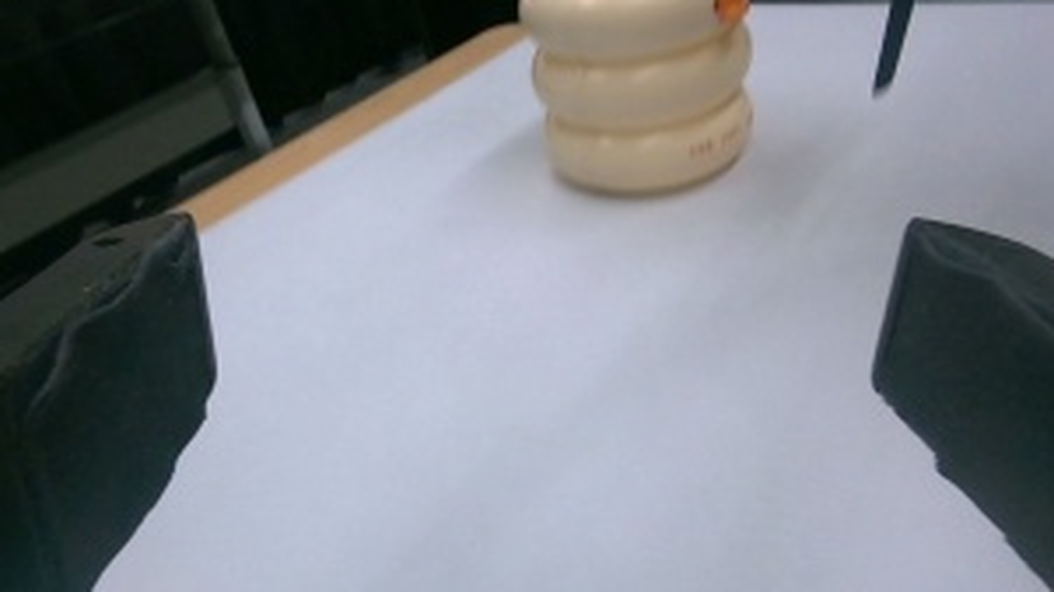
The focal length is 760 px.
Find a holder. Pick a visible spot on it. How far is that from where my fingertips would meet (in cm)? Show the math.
Where the fingertips would meet: at (523, 251), depth ≈ 10.8 cm
Holder: at (642, 54), depth ≈ 32.2 cm
Ahead = object depth − fingertip depth = 32.2 − 10.8 = 21.4 cm
Right of the fingertips ≈ 6.0 cm
Down from the fingertips ≈ -9.3 cm
Distance = √(ahead² + right² + down²) = √(21.4² + 6.0² + (-9.3)²) = 24.1 cm
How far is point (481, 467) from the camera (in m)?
0.25
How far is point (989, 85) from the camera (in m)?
0.39
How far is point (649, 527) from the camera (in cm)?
21.4
